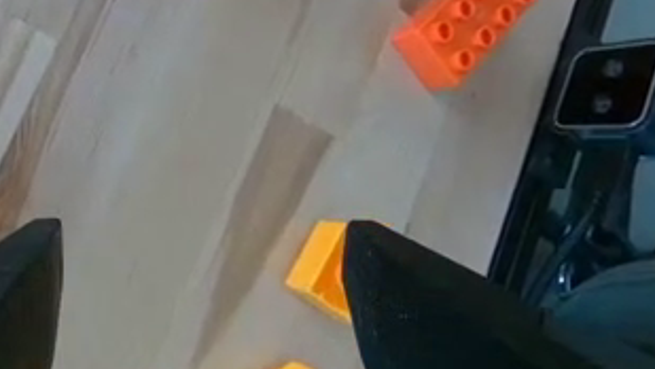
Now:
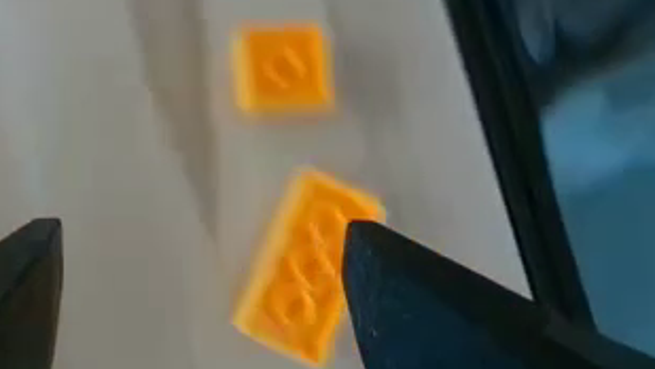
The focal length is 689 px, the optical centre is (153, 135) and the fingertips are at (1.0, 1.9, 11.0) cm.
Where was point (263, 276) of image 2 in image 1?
out of view
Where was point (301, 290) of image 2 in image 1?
out of view
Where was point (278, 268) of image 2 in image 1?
out of view
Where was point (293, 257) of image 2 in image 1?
out of view
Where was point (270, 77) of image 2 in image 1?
[335, 276]
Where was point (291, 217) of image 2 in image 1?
out of view
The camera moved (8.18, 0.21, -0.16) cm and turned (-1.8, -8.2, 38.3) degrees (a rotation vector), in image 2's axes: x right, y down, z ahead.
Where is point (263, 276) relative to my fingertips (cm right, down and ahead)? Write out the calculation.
Same point in image 1: out of view, so can't triangulate
Depth by eye ≈ 25.1 cm
Right of the camera = (x - centre x) * depth / focal length = (263 - 153) * 25.1 / 689 = 4.0 cm
Down from the camera = (y - centre y) * depth / focal length = (276 - 135) * 25.1 / 689 = 5.1 cm
Offset = (right, down, depth) - fingertips = (4.0, 5.1, 25.1) - (1.0, 1.9, 11.0) = (3.0, 3.2, 14.1) cm
Between the fingers? no
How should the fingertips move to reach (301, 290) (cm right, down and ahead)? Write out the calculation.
Same point in image 1: out of view, so can't triangulate
Depth by eye ≈ 24.9 cm
Right of the camera = (x - centre x) * depth / focal length = (301 - 153) * 24.9 / 689 = 5.3 cm
Down from the camera = (y - centre y) * depth / focal length = (290 - 135) * 24.9 / 689 = 5.6 cm
Offset = (right, down, depth) - fingertips = (5.3, 5.6, 24.9) - (1.0, 1.9, 11.0) = (4.3, 3.7, 13.9) cm
Between the fingers? no
